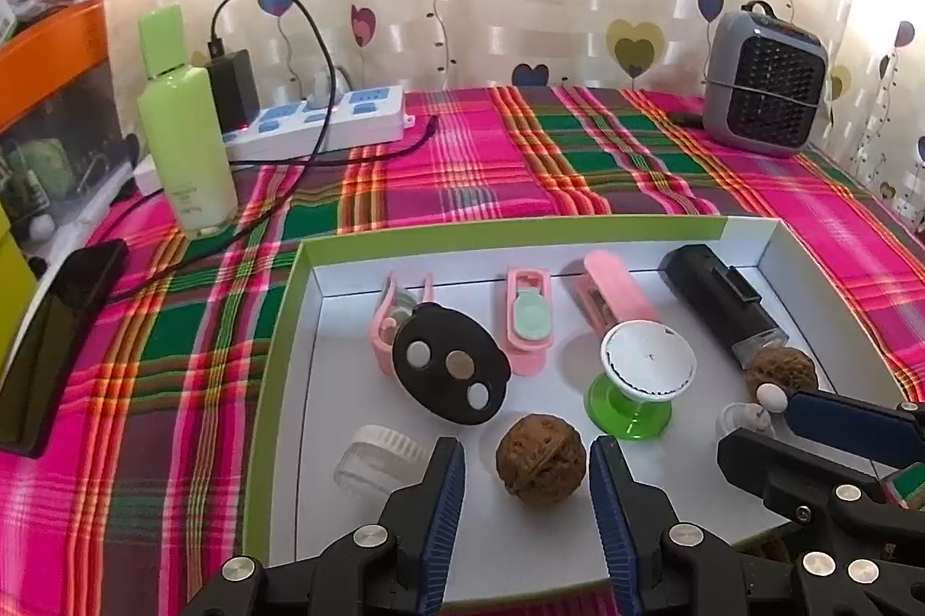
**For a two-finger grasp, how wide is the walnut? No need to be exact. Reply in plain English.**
1in wide.

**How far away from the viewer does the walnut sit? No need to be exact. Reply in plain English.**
Approximately 5in.

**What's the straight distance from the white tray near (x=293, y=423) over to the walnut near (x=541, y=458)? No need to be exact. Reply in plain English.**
roughly 4in

